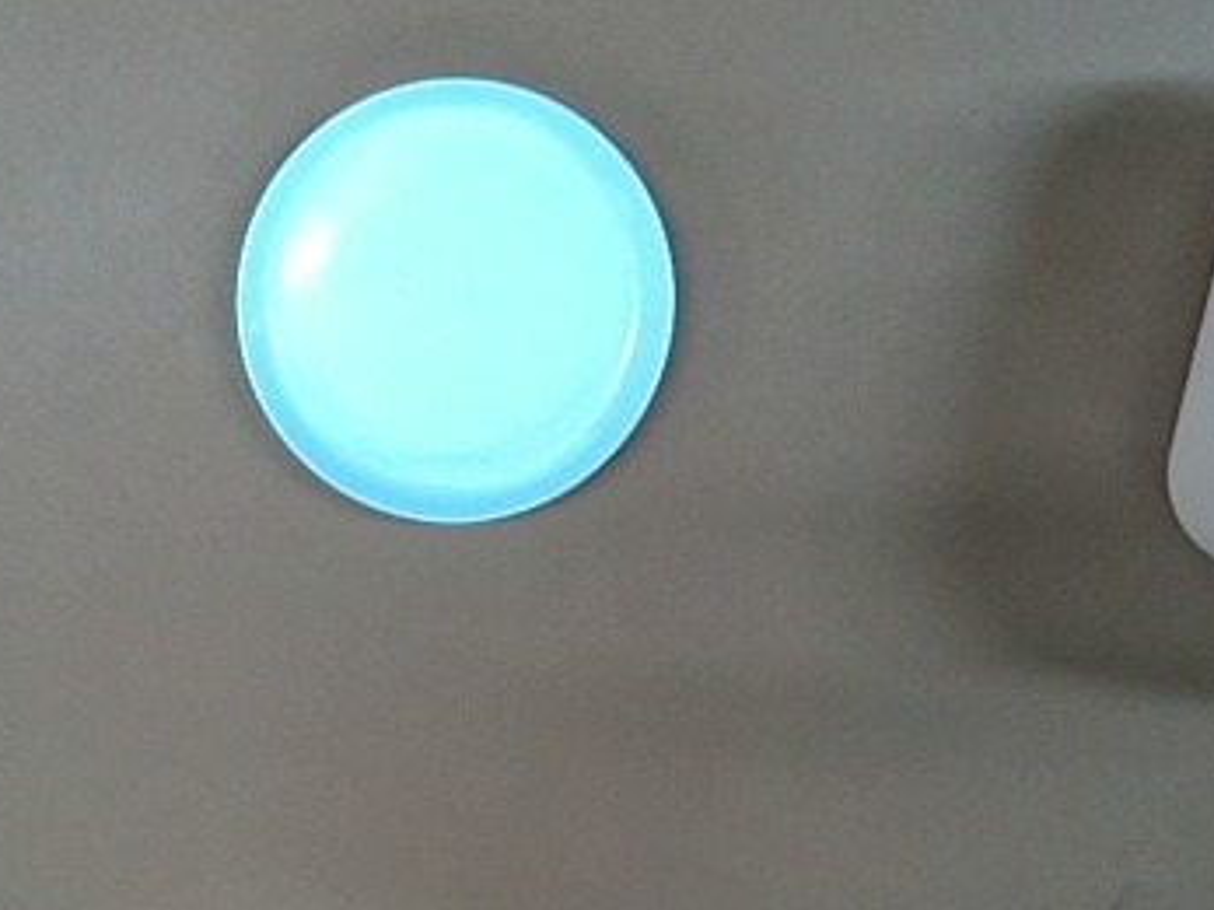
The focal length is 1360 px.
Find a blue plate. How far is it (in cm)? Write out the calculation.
Position in the image: (453, 257)
Edge pixels: (456, 82), (456, 523)
Size in the image = 523 − 82 = 441 px
Real size ≈ 18.6 cm
Distance from the camera = focal length × real size / size in the image = 1360 × 18.6 / 441 = 57.4 cm
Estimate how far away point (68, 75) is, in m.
0.59
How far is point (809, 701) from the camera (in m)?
0.62
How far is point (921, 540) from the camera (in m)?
0.60
